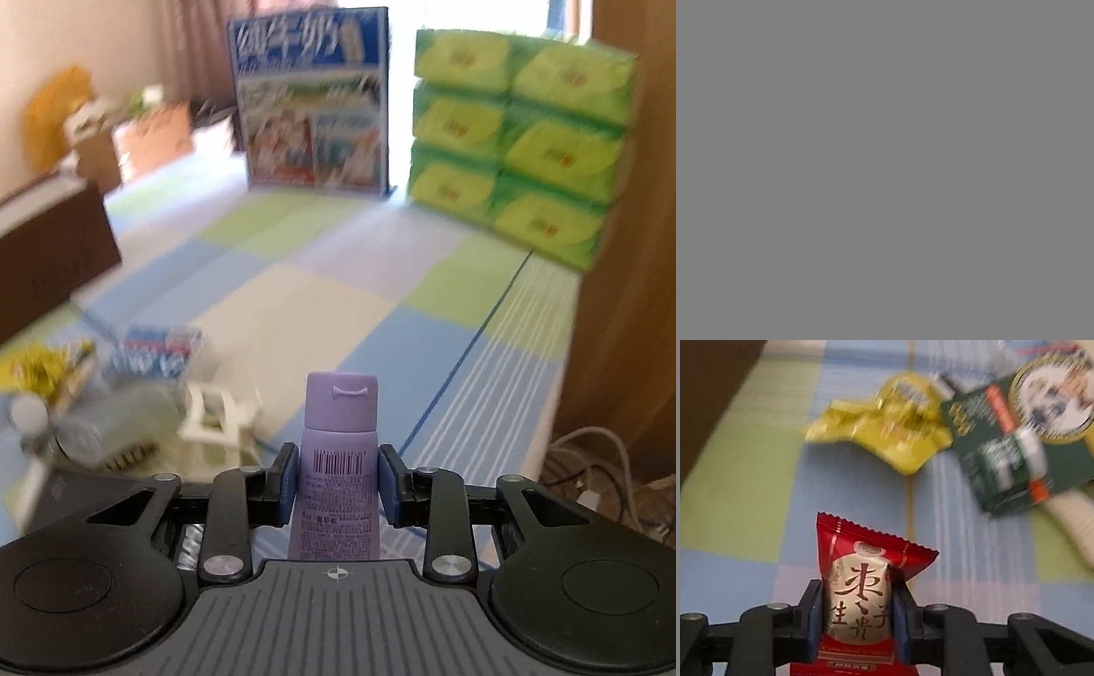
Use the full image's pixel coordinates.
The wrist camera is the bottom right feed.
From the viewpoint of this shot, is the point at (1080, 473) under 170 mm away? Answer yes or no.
no
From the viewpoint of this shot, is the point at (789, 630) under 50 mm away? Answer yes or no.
no
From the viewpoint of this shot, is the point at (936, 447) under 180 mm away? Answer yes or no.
no
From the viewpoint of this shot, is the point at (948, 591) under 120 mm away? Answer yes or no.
no
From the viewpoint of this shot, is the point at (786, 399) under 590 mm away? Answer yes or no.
yes
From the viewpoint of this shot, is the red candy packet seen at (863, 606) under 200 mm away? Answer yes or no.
yes
